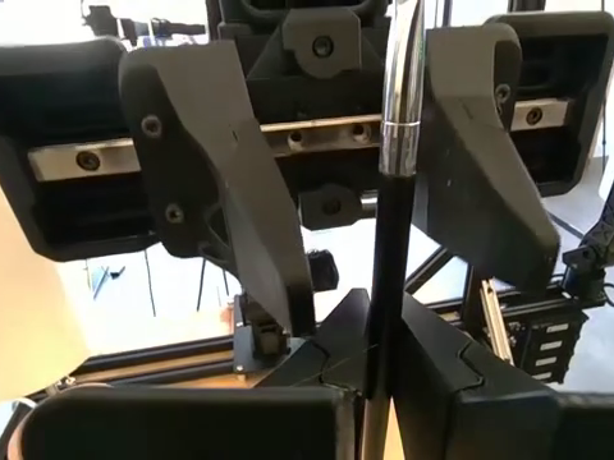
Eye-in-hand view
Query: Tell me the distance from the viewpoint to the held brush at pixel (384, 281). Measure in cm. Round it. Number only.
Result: 8
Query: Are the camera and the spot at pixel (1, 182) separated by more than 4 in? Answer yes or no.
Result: Yes.
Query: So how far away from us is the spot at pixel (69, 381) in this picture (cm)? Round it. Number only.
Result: 64
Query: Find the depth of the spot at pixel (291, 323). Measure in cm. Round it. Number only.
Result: 6
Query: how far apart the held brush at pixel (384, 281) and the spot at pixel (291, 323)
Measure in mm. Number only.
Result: 25
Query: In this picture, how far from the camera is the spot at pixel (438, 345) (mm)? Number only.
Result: 70
